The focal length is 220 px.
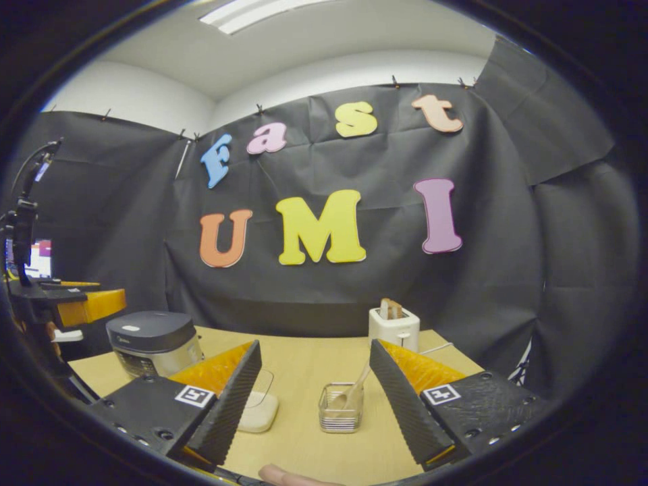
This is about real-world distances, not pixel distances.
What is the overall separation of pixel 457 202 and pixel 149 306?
59.89 inches

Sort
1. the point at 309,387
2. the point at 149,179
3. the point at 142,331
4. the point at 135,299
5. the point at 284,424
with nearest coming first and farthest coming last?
the point at 284,424 → the point at 142,331 → the point at 309,387 → the point at 135,299 → the point at 149,179

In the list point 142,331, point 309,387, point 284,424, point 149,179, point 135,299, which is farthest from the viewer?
point 149,179

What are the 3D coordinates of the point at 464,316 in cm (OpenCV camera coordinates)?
(53.2, 29.0, 66.5)

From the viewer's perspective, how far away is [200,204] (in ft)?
3.714

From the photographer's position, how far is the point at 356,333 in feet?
2.557

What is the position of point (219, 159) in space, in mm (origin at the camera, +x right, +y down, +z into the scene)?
(-619, -595, 1165)

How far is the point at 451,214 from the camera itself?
71.4 centimetres

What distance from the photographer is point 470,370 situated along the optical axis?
15.44 inches

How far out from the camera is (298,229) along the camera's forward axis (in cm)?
89.8

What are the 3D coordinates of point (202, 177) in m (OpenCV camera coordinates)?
(-0.741, -0.480, 1.180)

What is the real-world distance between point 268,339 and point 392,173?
2.979 feet

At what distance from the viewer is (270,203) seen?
980 mm

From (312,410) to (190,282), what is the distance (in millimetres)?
964

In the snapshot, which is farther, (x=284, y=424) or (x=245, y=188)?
(x=245, y=188)

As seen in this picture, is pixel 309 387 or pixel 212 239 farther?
pixel 212 239

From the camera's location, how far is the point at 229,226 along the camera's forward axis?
1.020 meters

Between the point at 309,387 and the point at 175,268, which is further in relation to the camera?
the point at 175,268

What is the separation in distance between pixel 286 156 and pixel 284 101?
27.29 inches

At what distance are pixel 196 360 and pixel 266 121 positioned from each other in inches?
54.55

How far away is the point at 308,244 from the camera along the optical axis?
34.34 inches

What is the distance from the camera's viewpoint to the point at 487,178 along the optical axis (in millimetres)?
677

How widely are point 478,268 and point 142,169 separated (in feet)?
5.816
